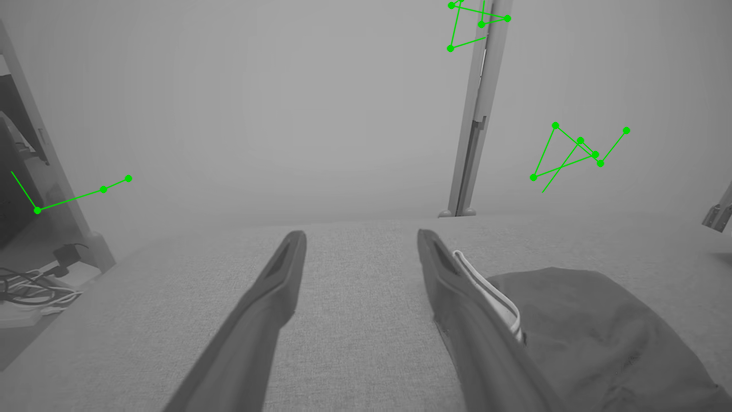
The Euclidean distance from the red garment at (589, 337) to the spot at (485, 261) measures 152 millimetres.
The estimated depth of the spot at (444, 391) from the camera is 224 millimetres.
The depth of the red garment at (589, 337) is 230 millimetres.
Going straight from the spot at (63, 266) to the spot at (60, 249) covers 71 millimetres.
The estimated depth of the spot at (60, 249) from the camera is 976 millimetres.
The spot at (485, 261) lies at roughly 372 millimetres from the camera.
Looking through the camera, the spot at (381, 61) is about 623 millimetres away.
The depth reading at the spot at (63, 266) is 996 millimetres.
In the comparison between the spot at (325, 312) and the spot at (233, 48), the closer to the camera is the spot at (325, 312).
